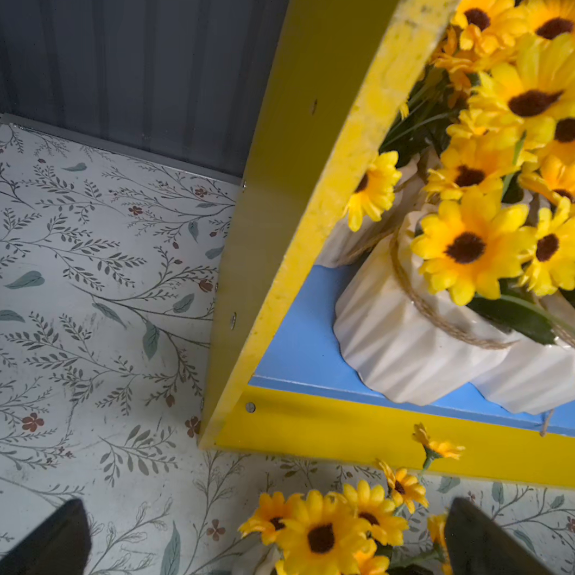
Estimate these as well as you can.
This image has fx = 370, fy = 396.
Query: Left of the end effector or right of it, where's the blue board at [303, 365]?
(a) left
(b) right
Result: b
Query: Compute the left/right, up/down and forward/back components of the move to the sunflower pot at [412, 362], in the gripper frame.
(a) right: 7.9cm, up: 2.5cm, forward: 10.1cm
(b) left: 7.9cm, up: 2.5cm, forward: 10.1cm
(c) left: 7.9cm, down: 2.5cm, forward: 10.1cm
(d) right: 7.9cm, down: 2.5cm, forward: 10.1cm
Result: d
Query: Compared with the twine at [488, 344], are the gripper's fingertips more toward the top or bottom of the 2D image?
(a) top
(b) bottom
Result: b
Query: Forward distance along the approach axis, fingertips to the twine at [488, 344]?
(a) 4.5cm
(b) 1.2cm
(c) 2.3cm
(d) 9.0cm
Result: d
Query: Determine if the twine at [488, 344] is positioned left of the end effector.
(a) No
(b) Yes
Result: a
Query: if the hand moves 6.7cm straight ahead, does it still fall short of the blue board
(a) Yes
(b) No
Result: a
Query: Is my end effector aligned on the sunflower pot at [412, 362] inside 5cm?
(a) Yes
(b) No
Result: b
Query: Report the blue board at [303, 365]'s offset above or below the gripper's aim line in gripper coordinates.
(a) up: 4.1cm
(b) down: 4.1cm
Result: b
